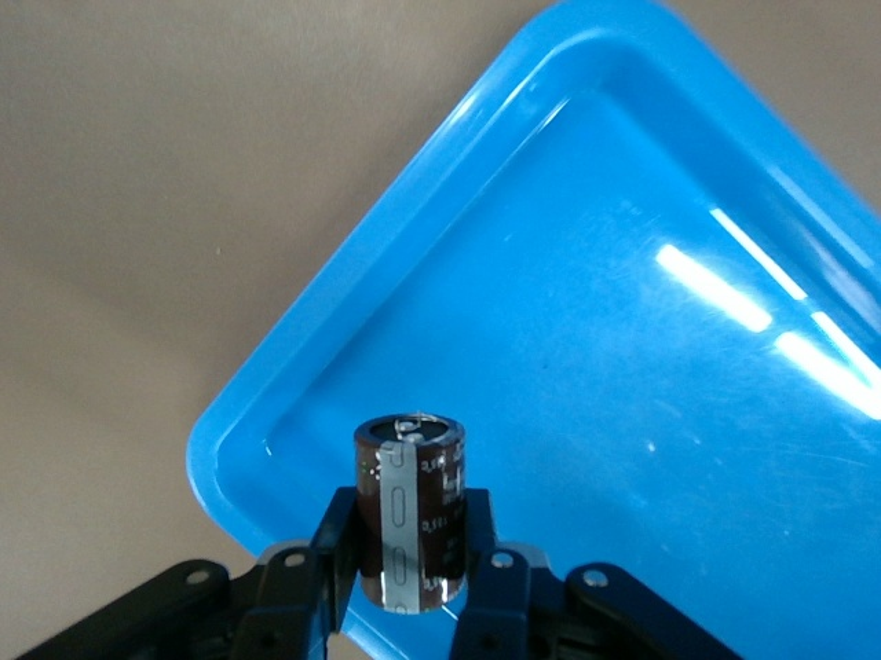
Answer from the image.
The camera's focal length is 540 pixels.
**camera to the dark brown cylindrical capacitor distance pls
In cm, please. Tell me briefly.**
Approximately 13.1 cm.

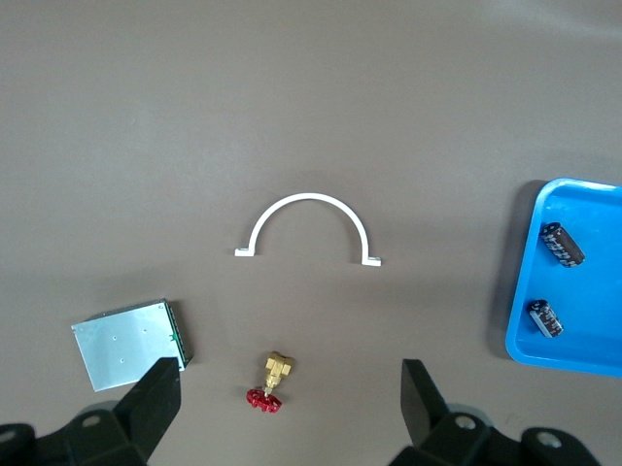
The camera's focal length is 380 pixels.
**camera to the dark electrolytic capacitor at pixel (554, 235) distance pls
In cm, please. Tell me briefly.**
Approximately 50.3 cm.

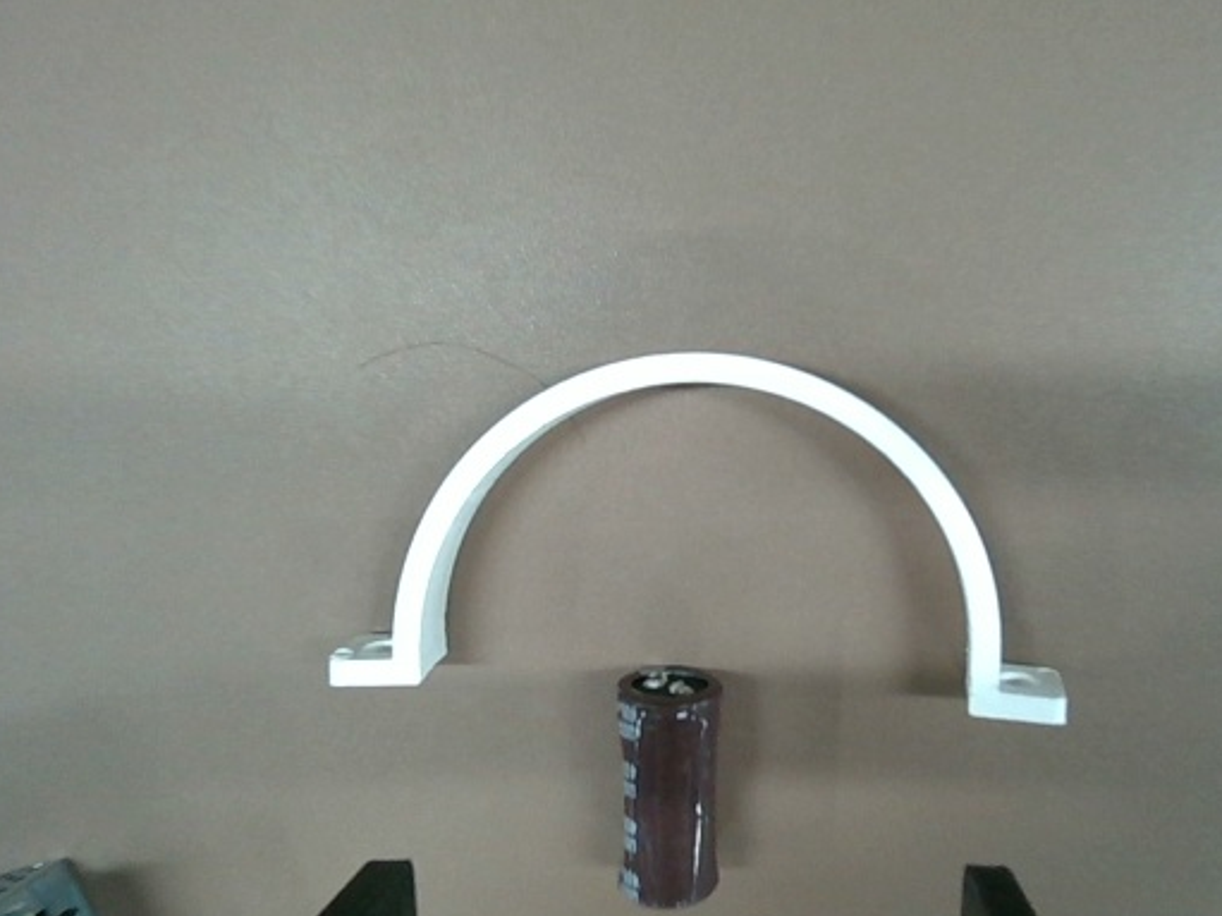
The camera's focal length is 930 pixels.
**camera to the white half-round clamp distance pls
In cm, please. Tell me briefly.**
Approximately 24.6 cm.

